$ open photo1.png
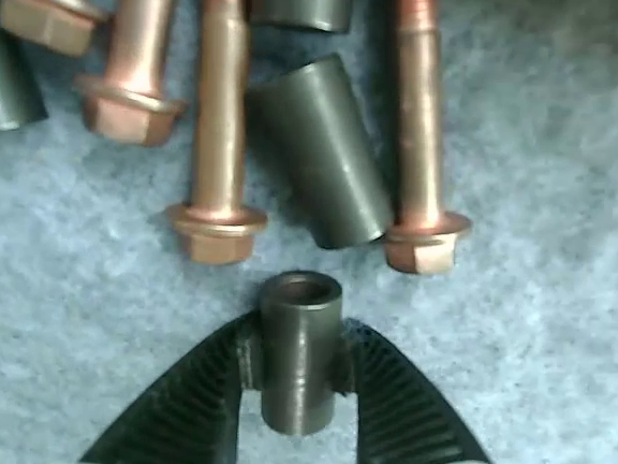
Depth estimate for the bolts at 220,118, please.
I'd estimate 8.5 cm.
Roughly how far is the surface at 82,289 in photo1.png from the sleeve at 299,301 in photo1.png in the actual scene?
That's roughly 4.8 cm.
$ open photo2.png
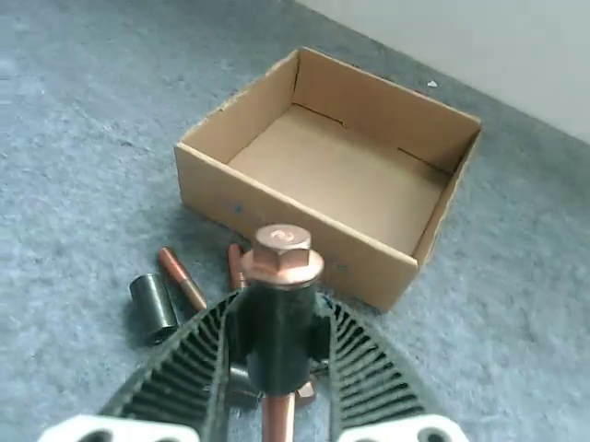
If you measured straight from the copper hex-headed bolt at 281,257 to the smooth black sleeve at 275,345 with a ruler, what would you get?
2.6 cm or so.
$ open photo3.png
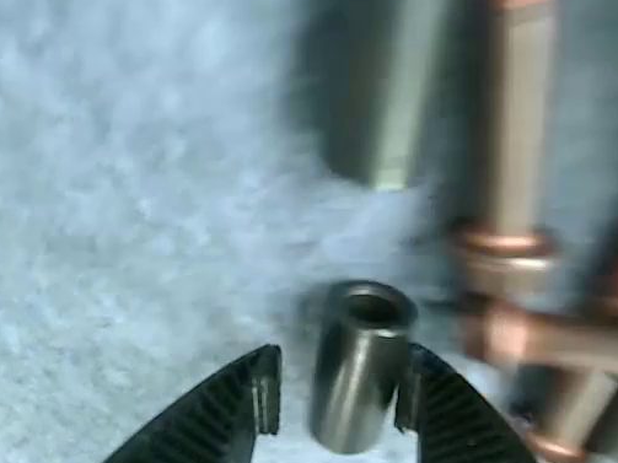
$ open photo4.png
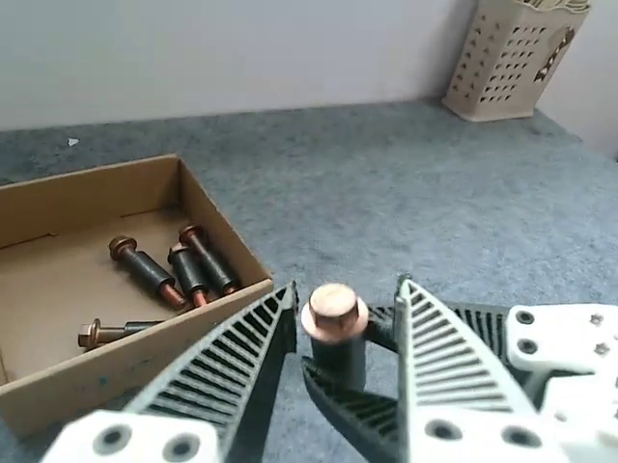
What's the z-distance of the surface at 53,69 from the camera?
Estimated at 40.1 cm.
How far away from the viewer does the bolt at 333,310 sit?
Approximately 13.3 cm.
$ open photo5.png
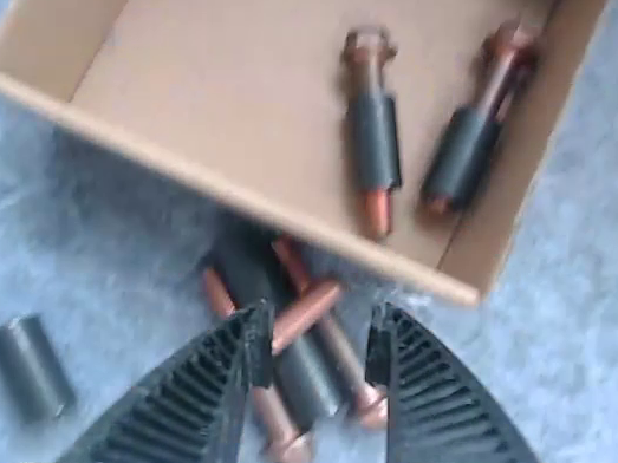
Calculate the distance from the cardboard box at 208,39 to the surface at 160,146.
Just about 4.5 cm.
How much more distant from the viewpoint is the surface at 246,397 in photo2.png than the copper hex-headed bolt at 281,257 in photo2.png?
The surface at 246,397 in photo2.png is 10.3 cm farther back.
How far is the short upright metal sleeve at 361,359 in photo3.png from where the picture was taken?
It's roughly 10.7 cm from the lens.
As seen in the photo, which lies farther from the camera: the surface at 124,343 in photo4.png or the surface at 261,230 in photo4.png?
The surface at 261,230 in photo4.png.
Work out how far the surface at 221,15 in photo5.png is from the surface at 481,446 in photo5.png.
Close to 17.6 cm.
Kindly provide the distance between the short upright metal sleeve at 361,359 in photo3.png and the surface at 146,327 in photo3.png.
I'd say 5.2 cm.
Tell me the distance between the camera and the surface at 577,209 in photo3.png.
It's roughly 10.4 cm from the lens.
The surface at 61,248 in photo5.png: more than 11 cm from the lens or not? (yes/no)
Yes
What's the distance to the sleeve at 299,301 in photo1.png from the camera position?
9.8 cm, roughly.
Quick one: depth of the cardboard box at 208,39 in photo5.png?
It's roughly 20.0 cm from the lens.
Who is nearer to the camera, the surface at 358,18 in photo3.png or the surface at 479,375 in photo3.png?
The closer one is the surface at 358,18 in photo3.png.
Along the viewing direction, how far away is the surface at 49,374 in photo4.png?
It's roughly 20.4 cm from the lens.
